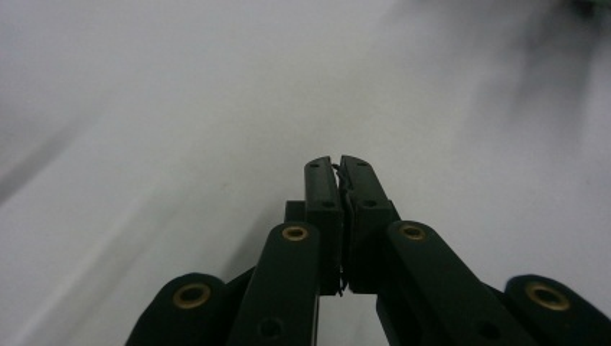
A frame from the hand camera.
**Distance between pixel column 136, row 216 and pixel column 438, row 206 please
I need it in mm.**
approximately 138 millimeters

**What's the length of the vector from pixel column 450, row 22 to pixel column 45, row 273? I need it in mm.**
approximately 262 millimeters

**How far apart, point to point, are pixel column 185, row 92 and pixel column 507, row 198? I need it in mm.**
approximately 176 millimeters

